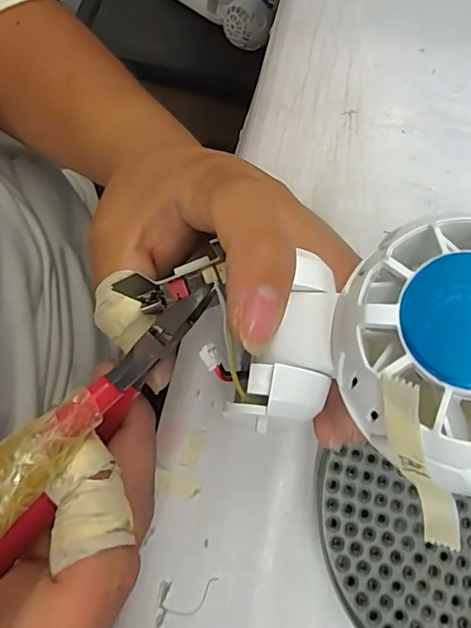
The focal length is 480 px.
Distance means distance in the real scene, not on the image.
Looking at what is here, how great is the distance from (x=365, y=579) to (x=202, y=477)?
0.243ft

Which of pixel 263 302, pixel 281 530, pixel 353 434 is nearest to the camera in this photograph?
pixel 263 302

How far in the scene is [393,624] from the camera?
199 millimetres

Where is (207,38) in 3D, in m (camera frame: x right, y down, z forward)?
(-0.041, -0.453, 0.718)

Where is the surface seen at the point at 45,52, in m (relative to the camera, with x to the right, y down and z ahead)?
(-0.105, -0.151, 0.264)

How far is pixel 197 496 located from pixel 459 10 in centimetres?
29.6

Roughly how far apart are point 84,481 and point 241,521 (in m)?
0.099

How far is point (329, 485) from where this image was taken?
209 millimetres

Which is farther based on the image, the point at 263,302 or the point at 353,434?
the point at 353,434

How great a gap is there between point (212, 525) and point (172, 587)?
0.025m

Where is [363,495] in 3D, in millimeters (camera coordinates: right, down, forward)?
(55, 69, 207)

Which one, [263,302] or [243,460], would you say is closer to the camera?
[263,302]

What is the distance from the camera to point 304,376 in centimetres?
11.9

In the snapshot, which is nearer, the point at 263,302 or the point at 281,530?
the point at 263,302

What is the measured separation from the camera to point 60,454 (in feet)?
0.446

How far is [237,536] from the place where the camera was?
0.219 meters

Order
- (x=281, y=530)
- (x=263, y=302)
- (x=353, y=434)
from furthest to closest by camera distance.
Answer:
(x=281, y=530)
(x=353, y=434)
(x=263, y=302)

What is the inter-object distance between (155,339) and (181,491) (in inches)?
3.81

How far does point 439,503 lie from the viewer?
0.386 feet

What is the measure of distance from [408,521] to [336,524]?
0.028m

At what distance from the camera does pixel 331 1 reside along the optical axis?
0.816 feet

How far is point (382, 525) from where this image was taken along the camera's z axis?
0.204 metres

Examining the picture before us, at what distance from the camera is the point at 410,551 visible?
201 millimetres
